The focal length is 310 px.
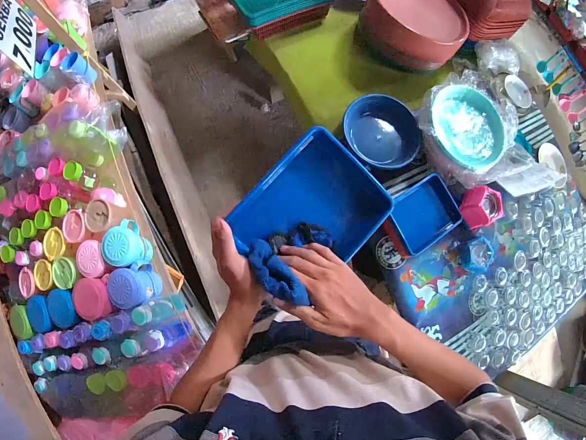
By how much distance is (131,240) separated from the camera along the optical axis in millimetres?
703

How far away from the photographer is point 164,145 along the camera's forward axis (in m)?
1.41

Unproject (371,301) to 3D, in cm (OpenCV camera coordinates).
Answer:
(10.5, 10.8, 39.0)

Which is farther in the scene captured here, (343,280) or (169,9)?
(169,9)

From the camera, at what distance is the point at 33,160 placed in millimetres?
668

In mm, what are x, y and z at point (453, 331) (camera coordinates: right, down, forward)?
(579, 398, 942)

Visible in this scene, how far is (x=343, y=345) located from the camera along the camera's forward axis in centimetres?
41.9

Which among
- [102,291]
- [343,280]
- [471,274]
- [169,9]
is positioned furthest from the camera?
[169,9]

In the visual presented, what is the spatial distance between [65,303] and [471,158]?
128.4cm

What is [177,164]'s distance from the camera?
57.36 inches

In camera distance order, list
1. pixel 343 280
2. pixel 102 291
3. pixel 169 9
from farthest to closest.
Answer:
pixel 169 9 > pixel 102 291 > pixel 343 280

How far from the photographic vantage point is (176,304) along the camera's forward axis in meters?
0.76

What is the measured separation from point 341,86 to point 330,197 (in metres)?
0.82

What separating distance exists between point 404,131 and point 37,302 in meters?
1.30

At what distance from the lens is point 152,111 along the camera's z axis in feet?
4.75

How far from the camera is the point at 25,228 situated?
63.7 centimetres

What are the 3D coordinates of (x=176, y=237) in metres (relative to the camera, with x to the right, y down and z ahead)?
(-0.558, 0.084, 1.403)

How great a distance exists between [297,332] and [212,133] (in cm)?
141.3

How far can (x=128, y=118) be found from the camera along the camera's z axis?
1450 mm

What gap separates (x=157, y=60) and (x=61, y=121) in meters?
1.39

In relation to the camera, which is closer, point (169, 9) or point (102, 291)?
point (102, 291)

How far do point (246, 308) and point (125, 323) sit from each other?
407 mm
